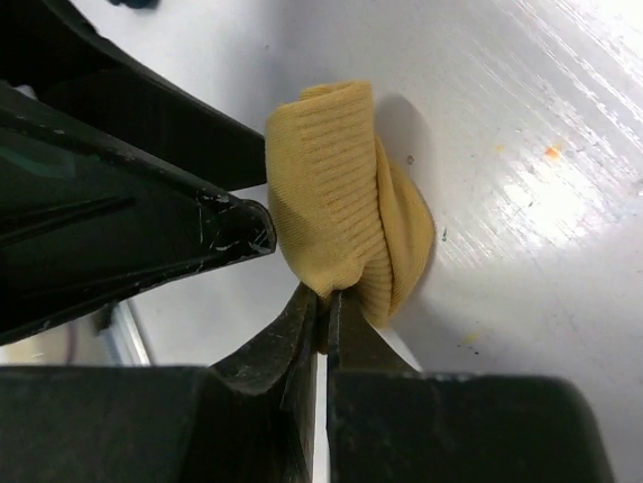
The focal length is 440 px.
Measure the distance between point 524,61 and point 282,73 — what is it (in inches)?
3.98

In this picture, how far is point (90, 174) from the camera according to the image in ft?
0.338

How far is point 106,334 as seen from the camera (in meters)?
0.421

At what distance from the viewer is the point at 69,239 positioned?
0.359 feet

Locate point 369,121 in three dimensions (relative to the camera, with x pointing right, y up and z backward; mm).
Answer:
(14, 34, -124)

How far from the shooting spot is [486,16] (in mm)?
110

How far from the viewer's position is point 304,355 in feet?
0.276

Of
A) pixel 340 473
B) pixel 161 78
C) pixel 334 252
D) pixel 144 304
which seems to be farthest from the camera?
pixel 144 304

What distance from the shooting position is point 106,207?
10.7 cm

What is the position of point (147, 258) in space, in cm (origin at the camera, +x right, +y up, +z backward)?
(-4.4, -0.4, -11.4)

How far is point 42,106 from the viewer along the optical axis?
3.93 inches

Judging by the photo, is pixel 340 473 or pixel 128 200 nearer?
pixel 340 473

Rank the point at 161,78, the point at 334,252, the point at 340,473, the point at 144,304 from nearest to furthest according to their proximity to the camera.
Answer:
the point at 340,473 < the point at 334,252 < the point at 161,78 < the point at 144,304

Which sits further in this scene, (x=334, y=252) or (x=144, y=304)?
(x=144, y=304)

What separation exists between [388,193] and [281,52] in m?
0.086

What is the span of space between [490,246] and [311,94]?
6.5 centimetres

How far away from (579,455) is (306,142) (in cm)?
9.7

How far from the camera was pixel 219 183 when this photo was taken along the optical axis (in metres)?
0.165

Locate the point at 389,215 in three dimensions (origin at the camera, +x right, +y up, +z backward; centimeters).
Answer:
(2.0, 0.8, -12.8)

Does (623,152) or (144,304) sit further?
(144,304)

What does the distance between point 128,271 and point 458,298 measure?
0.092m

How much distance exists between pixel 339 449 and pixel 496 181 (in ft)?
0.330

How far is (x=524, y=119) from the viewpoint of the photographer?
0.107 metres
